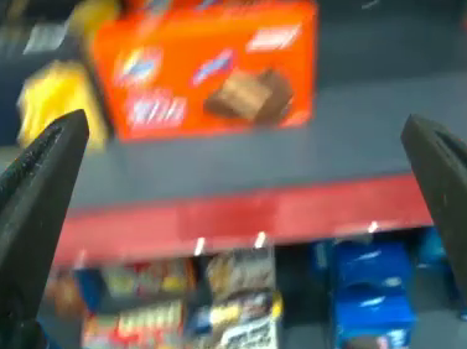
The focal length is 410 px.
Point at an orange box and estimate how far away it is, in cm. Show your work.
Pixel: (206, 71)
Edge pixels: (101, 82), (315, 59)
Span in the image = sqrt((315 - 101)**2 + (82 - 59)**2) = 215 px
Actual span ~ 17.4 cm
Distance from the camera = focal length * actual span / span in the image = 410 * 17.4 / 215 = 33.2 cm
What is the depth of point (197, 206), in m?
0.296
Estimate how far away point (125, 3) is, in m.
0.473
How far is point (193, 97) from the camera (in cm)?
34.0
